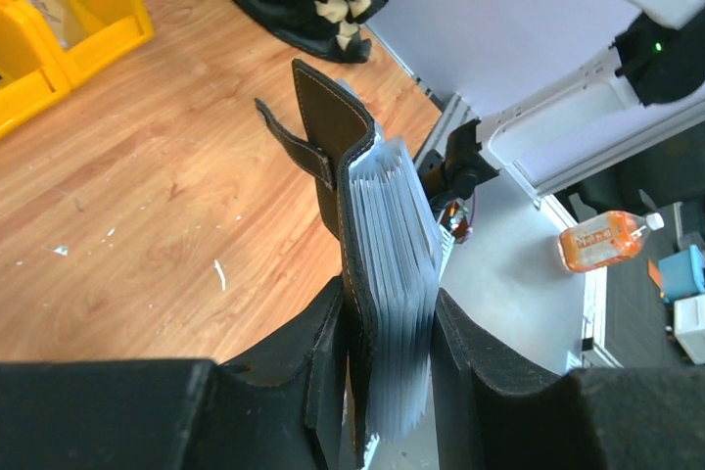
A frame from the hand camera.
I'm about to grab the orange bottle. How wide is it? 102 millimetres
Please report the distance between the lens and the orange bottle. 865 millimetres
